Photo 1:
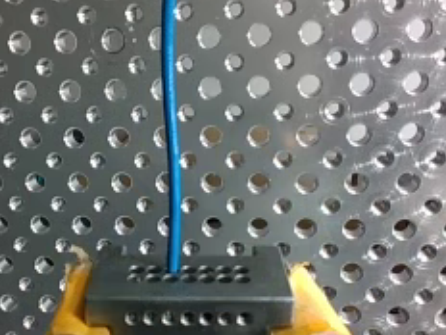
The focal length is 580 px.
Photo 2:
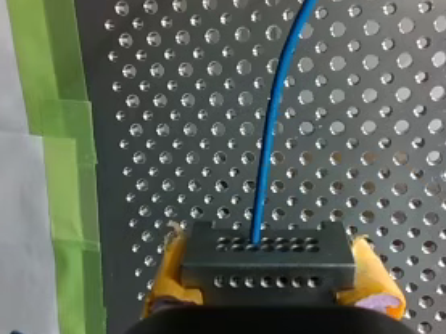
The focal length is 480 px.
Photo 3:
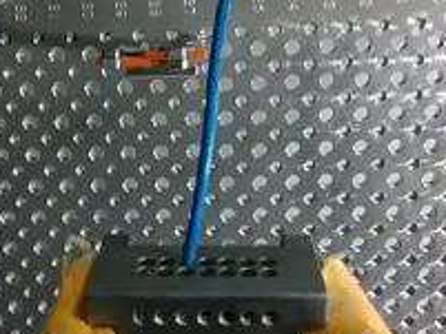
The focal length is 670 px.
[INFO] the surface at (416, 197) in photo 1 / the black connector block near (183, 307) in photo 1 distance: 163 millimetres.
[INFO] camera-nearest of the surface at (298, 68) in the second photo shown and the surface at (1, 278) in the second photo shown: The surface at (298, 68) in the second photo shown.
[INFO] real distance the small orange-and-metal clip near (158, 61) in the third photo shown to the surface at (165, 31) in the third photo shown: 152 millimetres.
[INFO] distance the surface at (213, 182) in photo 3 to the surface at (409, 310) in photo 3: 146 millimetres.
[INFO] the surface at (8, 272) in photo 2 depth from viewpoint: 415 millimetres.
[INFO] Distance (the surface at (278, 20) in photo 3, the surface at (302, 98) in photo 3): 47 millimetres.
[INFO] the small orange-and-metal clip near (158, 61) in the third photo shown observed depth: 247 millimetres.
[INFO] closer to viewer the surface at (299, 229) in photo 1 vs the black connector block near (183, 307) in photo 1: The black connector block near (183, 307) in photo 1.
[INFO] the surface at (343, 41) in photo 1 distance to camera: 235 millimetres.
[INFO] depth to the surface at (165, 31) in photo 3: 393 millimetres.
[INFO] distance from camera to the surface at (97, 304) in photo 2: 392 millimetres.
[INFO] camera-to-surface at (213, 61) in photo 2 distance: 322 millimetres.
